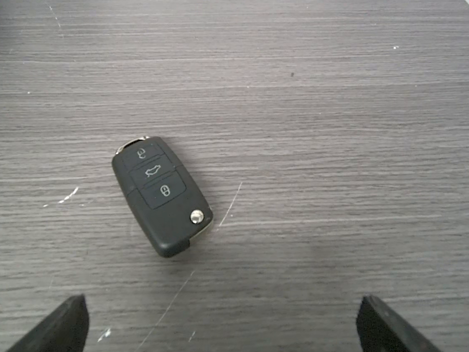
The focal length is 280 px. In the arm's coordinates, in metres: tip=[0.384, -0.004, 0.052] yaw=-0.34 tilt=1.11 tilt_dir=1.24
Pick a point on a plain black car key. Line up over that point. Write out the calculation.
Plain black car key: at (166, 201)
Spot straight below the gripper: (234, 327)
Gap right in the image ≈ -0.036 m
Gap up in the image ≈ 0.050 m
Image right, in the arm's axes = (cos(yaw), sin(yaw)) = (cos(-0.34), sin(-0.34)) = (0.943, -0.333)
Image up, in the arm's axes = (-sin(yaw), cos(yaw)) = (0.333, 0.943)
Move = gap right · image right + gap up · image up = -0.036 · (0.943, -0.333) + 0.050 · (0.333, 0.943) = (-0.017, 0.059) m
Target = tip + move = (0.384, -0.004) + (-0.017, 0.059) = (0.367, 0.055) m
Distance to move = √((-0.017)² + 0.059²) = 0.061 m
Already lined up (within 0.02 m)? 0.061 ≥ 0.02, so no
